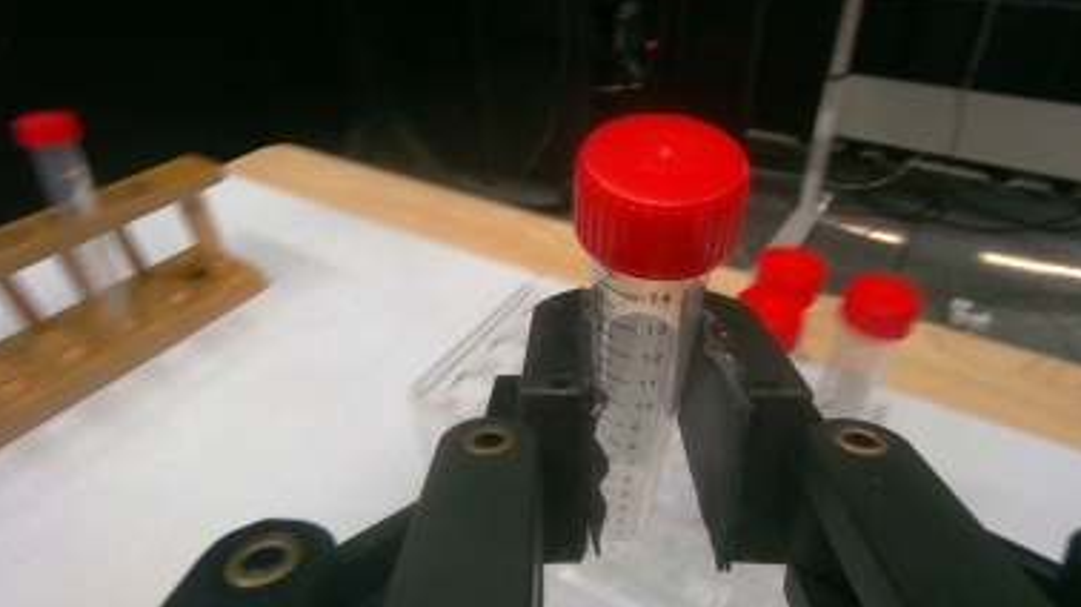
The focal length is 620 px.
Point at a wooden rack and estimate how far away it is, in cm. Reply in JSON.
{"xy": [75, 347], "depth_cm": 34.0}
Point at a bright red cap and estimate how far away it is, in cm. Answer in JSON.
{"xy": [882, 299], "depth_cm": 17.8}
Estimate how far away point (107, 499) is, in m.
0.279
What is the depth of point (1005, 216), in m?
1.667
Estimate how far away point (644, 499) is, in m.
0.094
